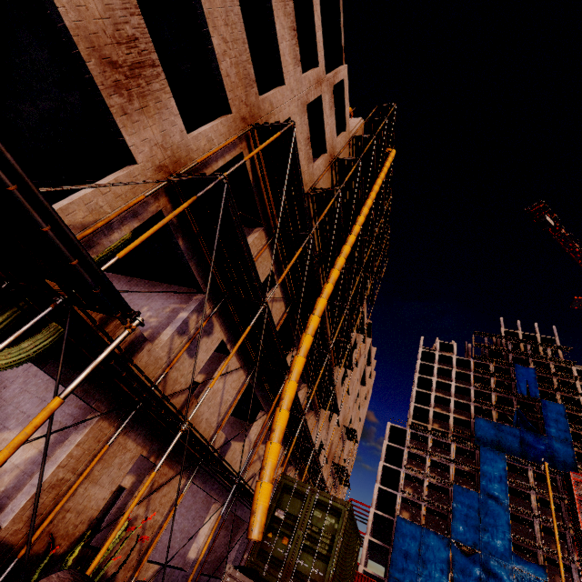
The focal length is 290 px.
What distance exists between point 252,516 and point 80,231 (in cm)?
758

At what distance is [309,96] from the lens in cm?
1360

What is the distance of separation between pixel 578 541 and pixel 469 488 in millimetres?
14517

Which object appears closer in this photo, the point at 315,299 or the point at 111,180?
the point at 111,180

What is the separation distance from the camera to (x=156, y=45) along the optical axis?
9.00m

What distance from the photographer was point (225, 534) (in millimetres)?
14656

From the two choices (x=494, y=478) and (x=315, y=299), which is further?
(x=494, y=478)

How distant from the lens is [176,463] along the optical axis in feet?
29.8

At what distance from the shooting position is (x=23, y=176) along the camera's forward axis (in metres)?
2.23

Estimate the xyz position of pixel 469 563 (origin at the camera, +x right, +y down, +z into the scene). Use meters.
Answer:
(26.40, 40.25, 43.00)

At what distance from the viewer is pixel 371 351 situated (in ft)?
158

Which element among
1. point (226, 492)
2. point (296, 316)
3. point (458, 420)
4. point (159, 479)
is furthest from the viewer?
point (458, 420)

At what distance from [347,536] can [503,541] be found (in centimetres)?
5490

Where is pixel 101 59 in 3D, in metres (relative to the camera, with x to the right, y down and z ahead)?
(-3.59, -4.38, 5.51)

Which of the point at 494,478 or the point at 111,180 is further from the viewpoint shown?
the point at 494,478

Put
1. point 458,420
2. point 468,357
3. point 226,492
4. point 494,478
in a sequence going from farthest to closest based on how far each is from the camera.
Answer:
1. point 468,357
2. point 458,420
3. point 494,478
4. point 226,492

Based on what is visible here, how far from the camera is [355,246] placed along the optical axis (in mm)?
21000

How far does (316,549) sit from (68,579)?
26.5 ft

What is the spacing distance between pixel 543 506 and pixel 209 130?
7539 centimetres

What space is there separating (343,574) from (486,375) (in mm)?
75026

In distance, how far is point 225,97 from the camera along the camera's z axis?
28.7 feet

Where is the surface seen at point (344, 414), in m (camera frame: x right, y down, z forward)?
(6.14, 14.22, 33.59)

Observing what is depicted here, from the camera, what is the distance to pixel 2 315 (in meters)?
4.75
